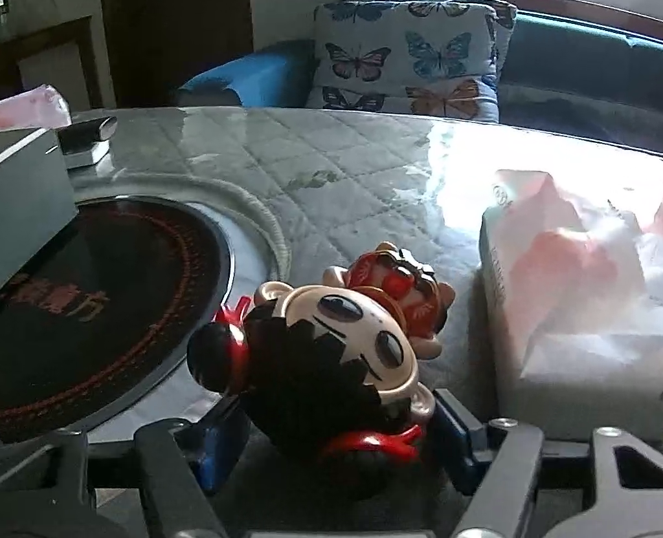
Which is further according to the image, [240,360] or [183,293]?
[183,293]

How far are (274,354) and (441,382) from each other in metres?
0.076

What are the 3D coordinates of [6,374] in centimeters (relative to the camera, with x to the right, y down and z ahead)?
(-14.4, 4.5, 17.4)

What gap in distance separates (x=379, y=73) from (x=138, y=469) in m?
1.501

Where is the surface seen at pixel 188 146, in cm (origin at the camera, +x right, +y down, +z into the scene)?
(-12.1, -10.4, 38.8)

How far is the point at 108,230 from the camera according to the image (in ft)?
0.907

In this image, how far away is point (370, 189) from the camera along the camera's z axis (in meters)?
0.301

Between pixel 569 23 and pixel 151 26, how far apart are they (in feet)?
6.485

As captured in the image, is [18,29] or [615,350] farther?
[18,29]

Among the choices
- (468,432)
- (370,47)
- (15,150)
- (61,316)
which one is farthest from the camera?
(370,47)

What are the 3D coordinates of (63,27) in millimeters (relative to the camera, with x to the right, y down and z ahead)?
(-1352, -1235, 1943)

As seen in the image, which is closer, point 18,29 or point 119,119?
point 119,119

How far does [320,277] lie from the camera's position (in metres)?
0.223

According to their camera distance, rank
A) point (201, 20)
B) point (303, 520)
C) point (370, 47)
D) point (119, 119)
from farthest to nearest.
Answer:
point (201, 20) > point (370, 47) > point (119, 119) > point (303, 520)

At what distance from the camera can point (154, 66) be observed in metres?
2.264

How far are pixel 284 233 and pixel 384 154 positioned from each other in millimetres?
129

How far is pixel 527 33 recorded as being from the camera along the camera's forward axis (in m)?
1.427

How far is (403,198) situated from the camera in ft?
0.944

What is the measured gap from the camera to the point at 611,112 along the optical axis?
55.30 inches

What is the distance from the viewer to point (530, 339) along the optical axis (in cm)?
13.3

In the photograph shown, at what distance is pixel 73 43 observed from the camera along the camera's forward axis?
81.84 inches

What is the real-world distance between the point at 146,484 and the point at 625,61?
1.833 metres

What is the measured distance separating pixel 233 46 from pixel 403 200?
2.110m
